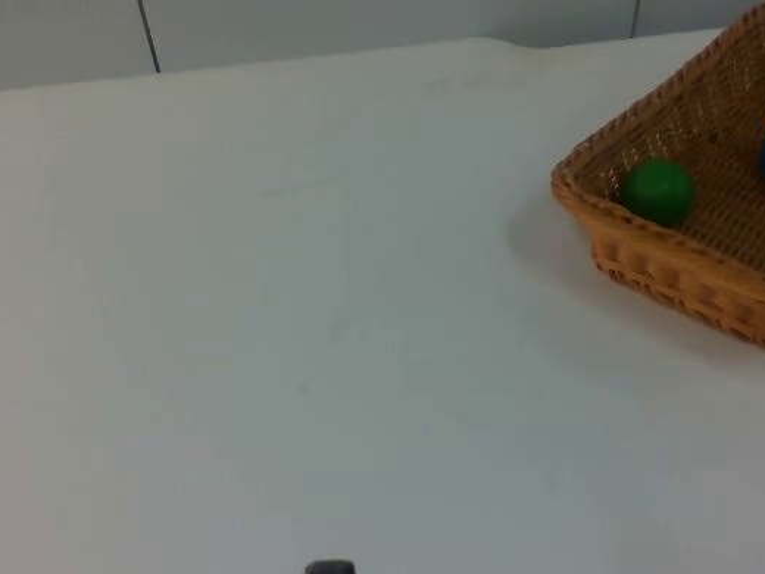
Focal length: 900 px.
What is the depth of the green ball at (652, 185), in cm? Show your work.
True size: about 4.1 cm
Opposite edges: (629, 174), (690, 205)
Size in the image = sqrt((690 - 629)^2 + (205 - 174)^2) = 68 px
Distance from the camera = focal length * true size / size in the image = 900 * 4.1 / 68 = 54.3 cm
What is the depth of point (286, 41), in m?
0.737
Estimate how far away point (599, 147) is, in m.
0.537
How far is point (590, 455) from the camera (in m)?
0.474
